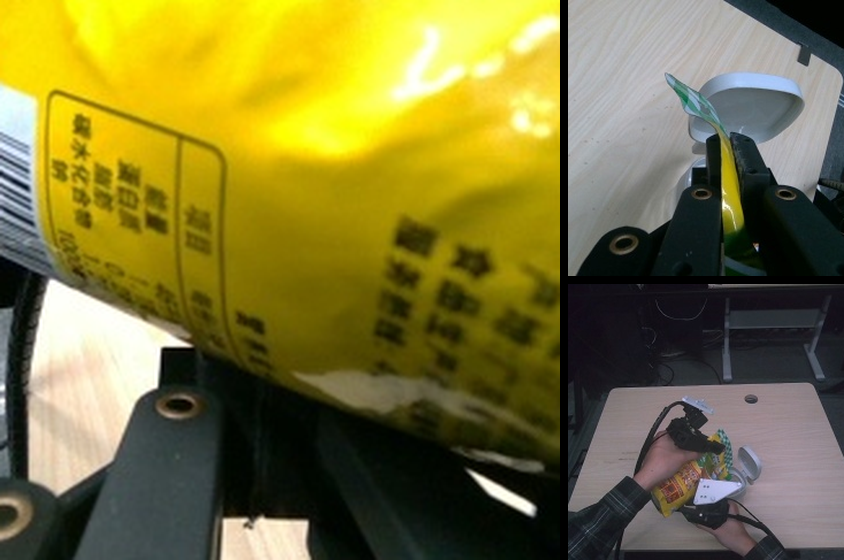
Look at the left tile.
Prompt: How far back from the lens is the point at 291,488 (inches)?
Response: ~3.3 inches

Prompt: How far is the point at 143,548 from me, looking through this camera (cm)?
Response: ~5.0 centimetres

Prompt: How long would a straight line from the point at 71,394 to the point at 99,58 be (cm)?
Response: ~22.4 centimetres

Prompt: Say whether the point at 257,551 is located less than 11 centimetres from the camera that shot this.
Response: no

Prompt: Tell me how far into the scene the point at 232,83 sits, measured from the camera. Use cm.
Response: ~6.2 centimetres

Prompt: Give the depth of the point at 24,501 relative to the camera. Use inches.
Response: ~2.1 inches

